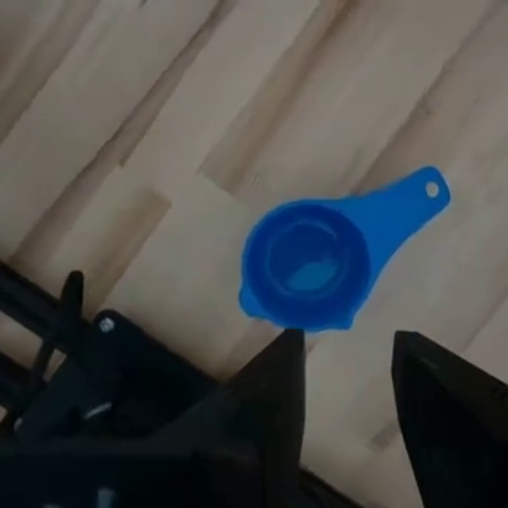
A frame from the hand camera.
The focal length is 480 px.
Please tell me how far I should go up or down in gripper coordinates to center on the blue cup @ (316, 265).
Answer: down 2 inches
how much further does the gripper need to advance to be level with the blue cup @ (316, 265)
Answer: 8 inches
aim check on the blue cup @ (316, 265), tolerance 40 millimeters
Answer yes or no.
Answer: no
